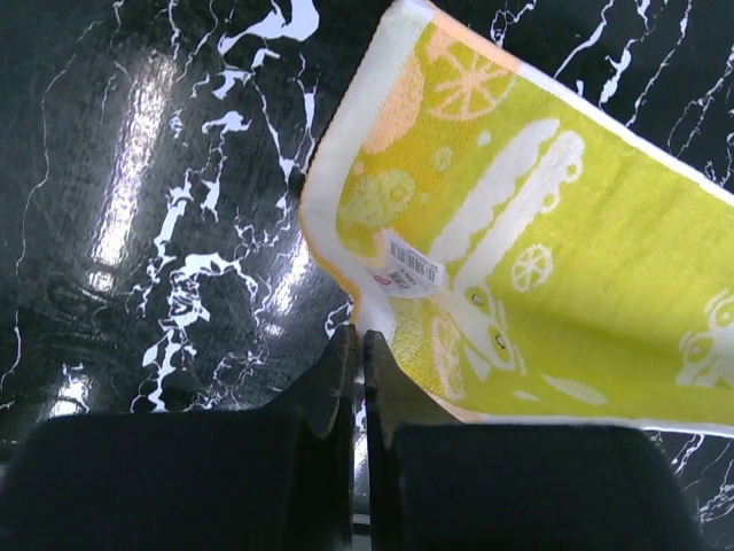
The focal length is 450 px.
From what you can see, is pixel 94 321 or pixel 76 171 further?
pixel 94 321

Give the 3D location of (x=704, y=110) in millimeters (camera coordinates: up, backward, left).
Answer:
(106, -277, -210)

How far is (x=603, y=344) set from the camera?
0.336 meters

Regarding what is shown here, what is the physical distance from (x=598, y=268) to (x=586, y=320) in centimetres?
4.2

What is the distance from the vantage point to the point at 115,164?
21.6 centimetres

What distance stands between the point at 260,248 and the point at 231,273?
23 mm

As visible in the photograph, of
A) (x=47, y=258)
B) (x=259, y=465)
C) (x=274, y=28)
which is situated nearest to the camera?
(x=259, y=465)

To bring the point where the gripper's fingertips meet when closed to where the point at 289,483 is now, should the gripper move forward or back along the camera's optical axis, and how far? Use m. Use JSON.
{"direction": "back", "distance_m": 0.105}

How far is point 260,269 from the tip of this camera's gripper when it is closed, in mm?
125

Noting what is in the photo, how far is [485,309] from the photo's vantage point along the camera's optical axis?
0.297 metres

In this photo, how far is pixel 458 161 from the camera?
25.3 cm

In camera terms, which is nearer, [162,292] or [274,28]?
[274,28]

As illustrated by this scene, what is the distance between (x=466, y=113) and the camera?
9.51 inches

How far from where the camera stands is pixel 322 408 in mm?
79

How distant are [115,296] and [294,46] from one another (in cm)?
16.2

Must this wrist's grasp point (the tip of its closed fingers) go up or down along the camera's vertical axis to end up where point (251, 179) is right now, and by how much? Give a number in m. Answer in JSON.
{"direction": "up", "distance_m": 0.072}

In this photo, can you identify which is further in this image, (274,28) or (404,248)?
(404,248)

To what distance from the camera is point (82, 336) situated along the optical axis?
9.83 inches

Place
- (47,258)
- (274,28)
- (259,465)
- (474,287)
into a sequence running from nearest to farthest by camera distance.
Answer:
(259,465) < (274,28) < (47,258) < (474,287)

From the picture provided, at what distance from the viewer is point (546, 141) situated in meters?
0.259

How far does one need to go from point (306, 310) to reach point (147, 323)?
0.299 feet

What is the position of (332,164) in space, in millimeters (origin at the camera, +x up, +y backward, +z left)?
(61, -238, 19)

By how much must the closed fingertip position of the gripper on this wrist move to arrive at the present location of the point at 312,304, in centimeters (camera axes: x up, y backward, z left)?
(0.4, -12.4, 3.2)

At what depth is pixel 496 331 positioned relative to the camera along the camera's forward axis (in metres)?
0.300

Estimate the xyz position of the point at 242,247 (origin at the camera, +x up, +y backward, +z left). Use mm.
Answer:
(18, -248, 70)

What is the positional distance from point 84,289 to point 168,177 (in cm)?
7.9

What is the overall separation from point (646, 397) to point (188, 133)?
0.372 metres
